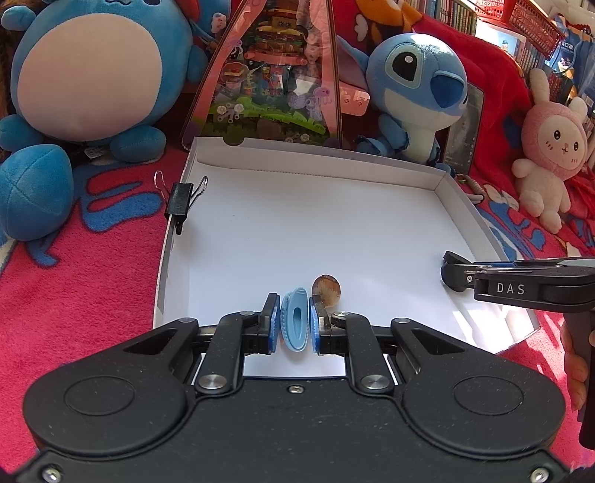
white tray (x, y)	(372,164)
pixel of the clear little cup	no clear little cup in this image
